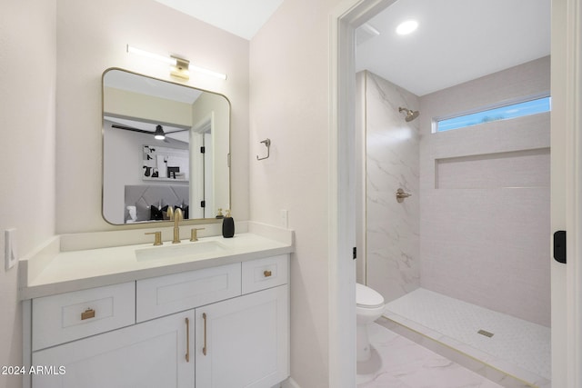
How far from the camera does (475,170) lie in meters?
2.58

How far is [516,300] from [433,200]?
1.20 m

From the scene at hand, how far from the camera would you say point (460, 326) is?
2.17 m

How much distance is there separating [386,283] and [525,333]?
1.14 meters

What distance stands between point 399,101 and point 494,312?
2425 mm

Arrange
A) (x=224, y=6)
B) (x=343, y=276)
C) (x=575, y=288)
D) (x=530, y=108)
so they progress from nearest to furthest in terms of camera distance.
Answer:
(x=575, y=288) < (x=343, y=276) < (x=224, y=6) < (x=530, y=108)

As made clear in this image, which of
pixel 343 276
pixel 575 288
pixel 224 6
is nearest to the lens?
pixel 575 288

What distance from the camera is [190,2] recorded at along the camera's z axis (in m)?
1.57

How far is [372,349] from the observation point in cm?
188

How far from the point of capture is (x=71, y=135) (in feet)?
4.38

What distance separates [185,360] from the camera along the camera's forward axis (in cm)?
110

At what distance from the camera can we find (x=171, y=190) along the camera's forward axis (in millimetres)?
1642

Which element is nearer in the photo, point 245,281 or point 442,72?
point 245,281

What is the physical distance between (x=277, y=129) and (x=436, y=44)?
1547 mm

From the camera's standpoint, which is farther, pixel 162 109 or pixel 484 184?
pixel 484 184

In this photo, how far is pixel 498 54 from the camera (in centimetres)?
210

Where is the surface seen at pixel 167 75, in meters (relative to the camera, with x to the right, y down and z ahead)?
(-0.84, -0.81, 1.63)

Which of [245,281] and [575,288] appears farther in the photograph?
[245,281]

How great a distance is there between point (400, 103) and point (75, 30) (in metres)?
2.83

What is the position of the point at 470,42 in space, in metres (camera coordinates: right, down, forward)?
(1.46, -1.23, 1.93)

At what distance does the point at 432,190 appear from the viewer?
2.89 meters

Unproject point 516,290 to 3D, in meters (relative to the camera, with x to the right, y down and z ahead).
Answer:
(2.17, 0.93, 2.29)

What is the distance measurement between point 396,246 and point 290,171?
72.6 inches
